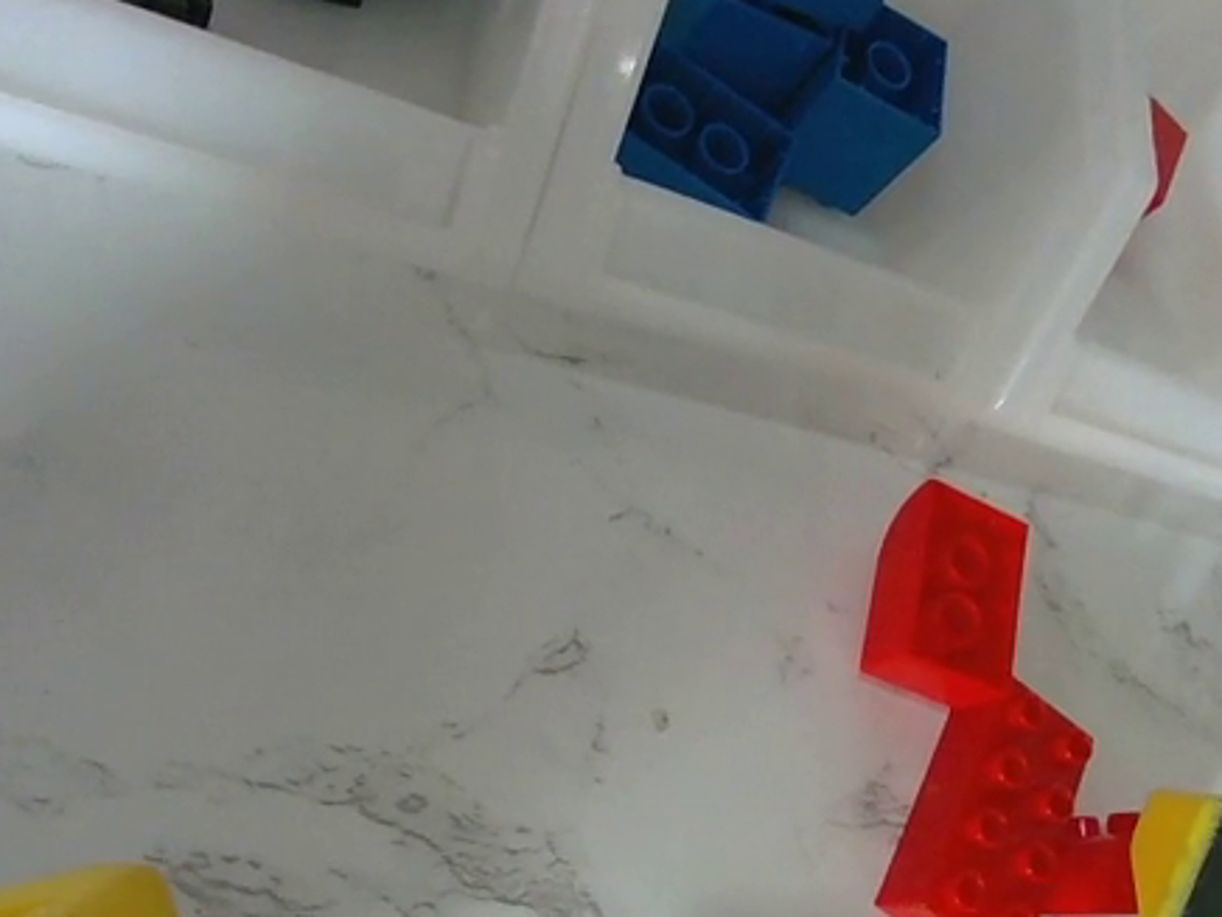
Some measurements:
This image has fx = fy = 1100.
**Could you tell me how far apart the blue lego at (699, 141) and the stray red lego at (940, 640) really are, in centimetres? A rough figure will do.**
13 cm

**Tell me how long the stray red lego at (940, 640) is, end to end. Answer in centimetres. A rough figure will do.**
5 cm

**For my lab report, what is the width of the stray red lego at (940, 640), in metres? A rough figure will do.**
0.04 m

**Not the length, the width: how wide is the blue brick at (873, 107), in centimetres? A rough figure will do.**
3 cm

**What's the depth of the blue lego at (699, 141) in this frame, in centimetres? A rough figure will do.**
26 cm

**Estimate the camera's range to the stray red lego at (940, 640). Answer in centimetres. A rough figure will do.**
26 cm

